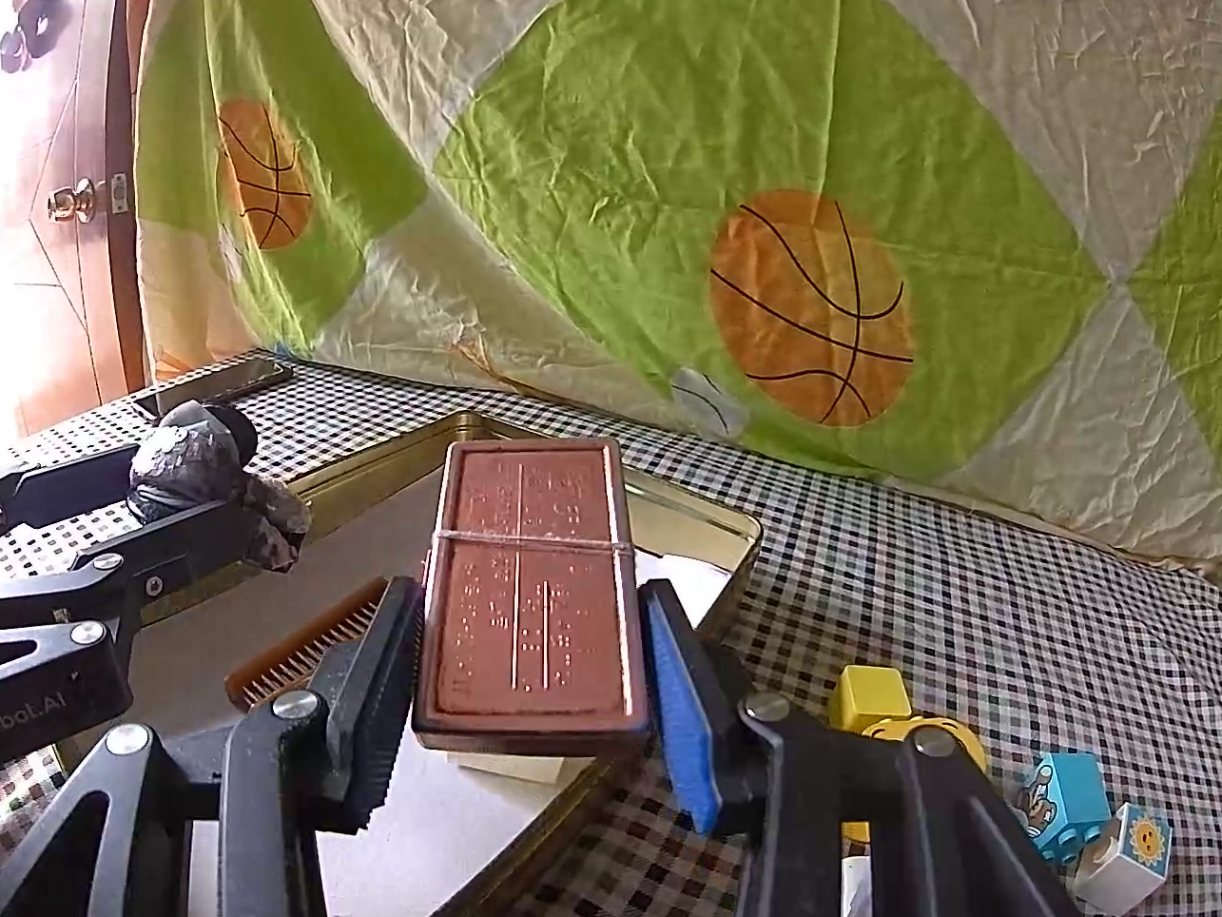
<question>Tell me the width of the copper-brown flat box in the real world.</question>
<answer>4.1 centimeters.</answer>
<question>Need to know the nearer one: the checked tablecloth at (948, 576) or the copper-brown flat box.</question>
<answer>The copper-brown flat box.</answer>
